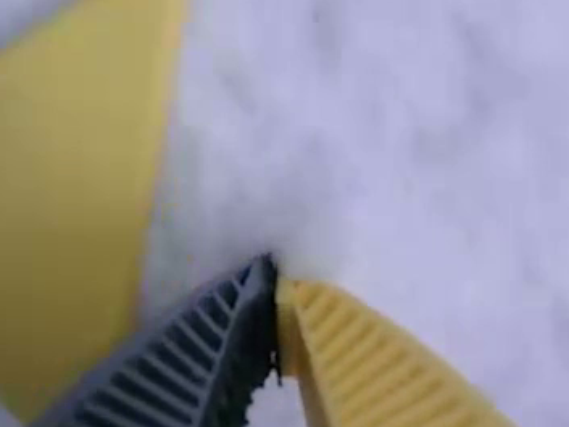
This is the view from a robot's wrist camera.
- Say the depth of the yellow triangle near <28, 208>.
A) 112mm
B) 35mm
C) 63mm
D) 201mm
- A)
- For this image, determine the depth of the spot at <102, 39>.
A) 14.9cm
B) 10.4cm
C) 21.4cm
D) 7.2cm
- B)
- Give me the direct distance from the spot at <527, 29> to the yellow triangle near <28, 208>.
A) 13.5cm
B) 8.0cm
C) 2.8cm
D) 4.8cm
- B)
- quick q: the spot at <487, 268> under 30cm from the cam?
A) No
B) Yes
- B)
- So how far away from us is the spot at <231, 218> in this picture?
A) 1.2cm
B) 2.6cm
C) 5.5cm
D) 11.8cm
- D)
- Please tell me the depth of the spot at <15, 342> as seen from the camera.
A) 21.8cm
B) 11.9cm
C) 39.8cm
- B)
